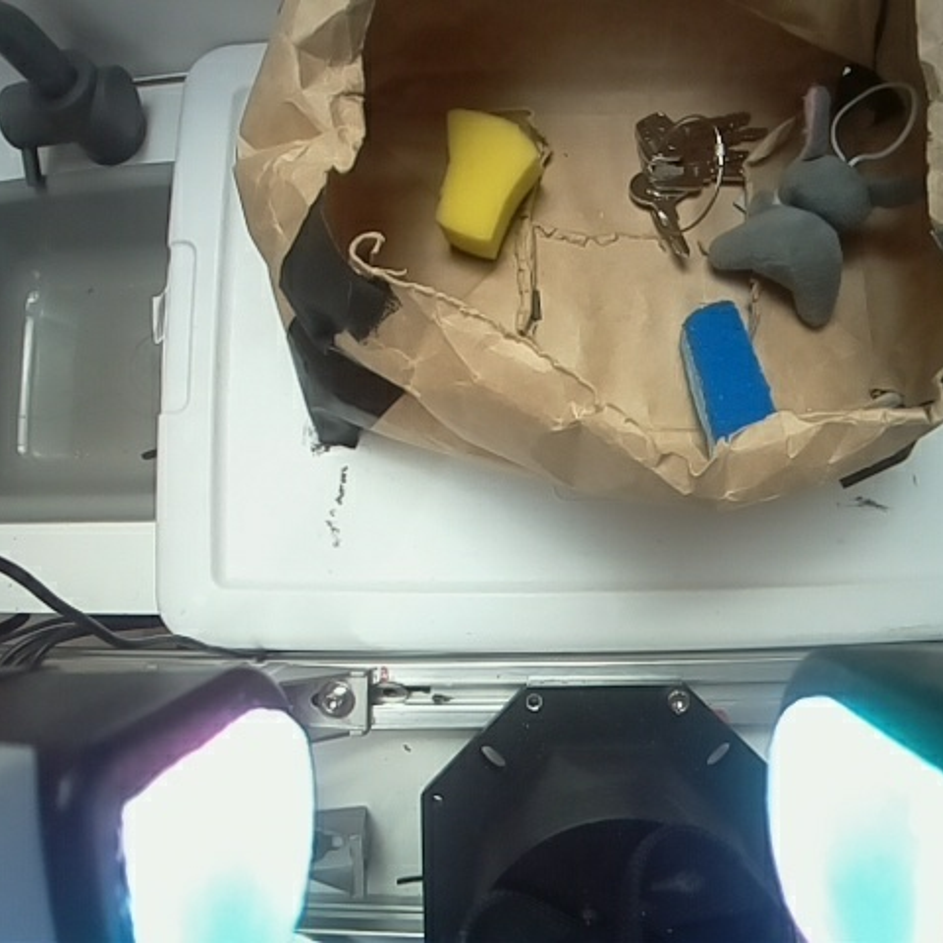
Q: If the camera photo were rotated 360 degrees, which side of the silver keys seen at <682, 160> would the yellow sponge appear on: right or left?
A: Left.
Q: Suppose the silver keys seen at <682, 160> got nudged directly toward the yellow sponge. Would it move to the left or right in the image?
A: Left.
